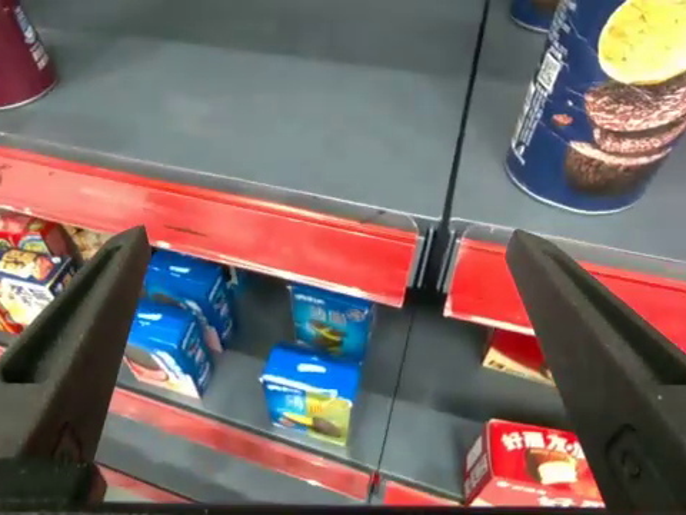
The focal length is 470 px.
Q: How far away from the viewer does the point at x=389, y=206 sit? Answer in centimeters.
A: Looks like 23.9cm.
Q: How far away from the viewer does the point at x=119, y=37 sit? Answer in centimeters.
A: Looks like 35.8cm.
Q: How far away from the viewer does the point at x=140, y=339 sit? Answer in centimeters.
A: Looks like 48.6cm.
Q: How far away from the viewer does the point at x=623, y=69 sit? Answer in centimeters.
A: Looks like 18.4cm.
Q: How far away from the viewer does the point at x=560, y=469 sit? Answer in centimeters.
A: Looks like 43.9cm.
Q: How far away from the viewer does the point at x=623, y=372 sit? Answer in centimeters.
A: Looks like 8.4cm.
